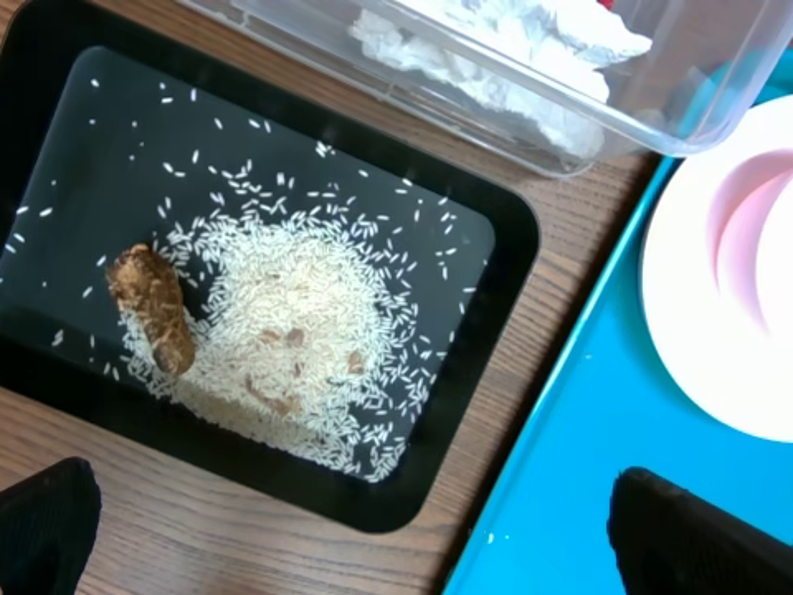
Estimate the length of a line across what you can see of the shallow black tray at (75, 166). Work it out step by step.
Real span ≈ 19.6 cm
Opposite edges: (147, 443), (292, 96)
Span in pixels = √((292 - 147)² + (443 - 96)²) = 376 px
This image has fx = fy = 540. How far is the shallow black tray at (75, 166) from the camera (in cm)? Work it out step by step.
Depth = focal length × real span / span in pixels = 540 × 19.6 / 376 = 28.1 cm
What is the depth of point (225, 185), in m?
0.288
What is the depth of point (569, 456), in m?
0.310
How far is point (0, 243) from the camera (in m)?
0.287
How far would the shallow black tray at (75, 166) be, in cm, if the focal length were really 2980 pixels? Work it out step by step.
Depth = focal length × real span / span in pixels = 2980 × 19.6 / 376 = 155.3 cm
